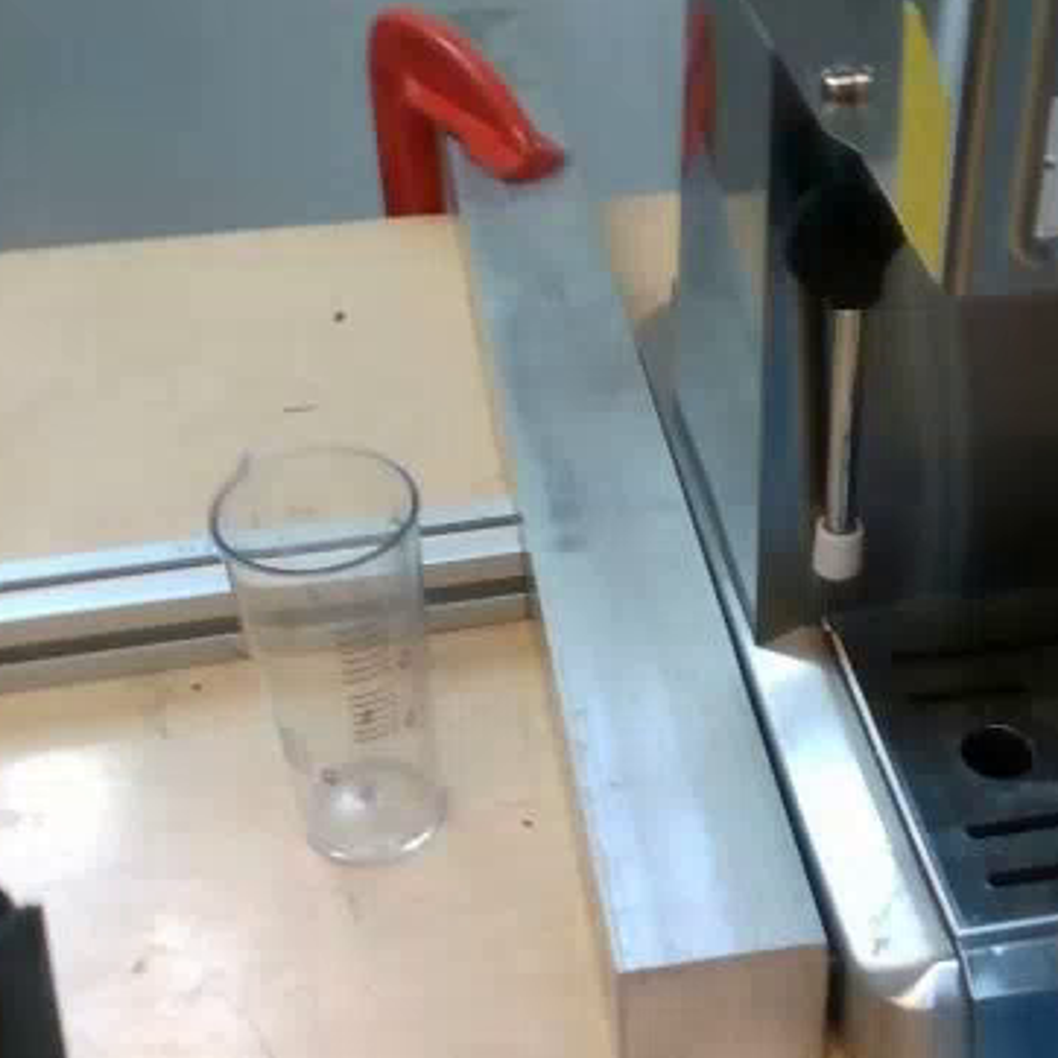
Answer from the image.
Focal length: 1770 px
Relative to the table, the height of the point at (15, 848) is 0 mm.
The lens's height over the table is 384 mm.
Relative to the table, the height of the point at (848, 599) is 65 mm.
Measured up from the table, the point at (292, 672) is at 75 mm.
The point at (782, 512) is 96 mm above the table.
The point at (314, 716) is 59 mm above the table.
